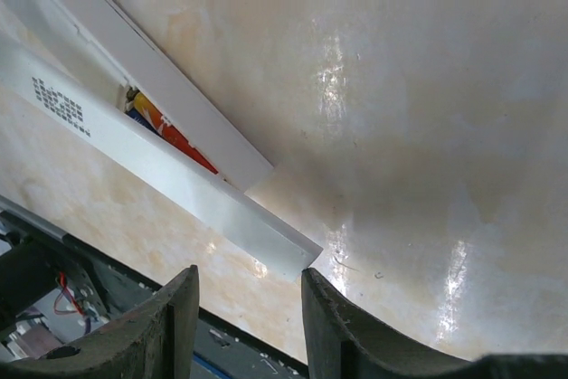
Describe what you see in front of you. A white, drawer-like object sits at the upper left, with something red, orange, yellow and blue showing in its opening. My two dark gripper fingers reach in from the bottom edge, and some dark equipment with wires is visible at the lower left. Most of the rest of the view is a shiny, mottled surface.
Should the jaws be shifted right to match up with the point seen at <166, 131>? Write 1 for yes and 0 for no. 0
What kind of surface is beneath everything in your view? It's a glossy, marble-look surface in mottled beige and grey.
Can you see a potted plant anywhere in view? No, there's no plant.
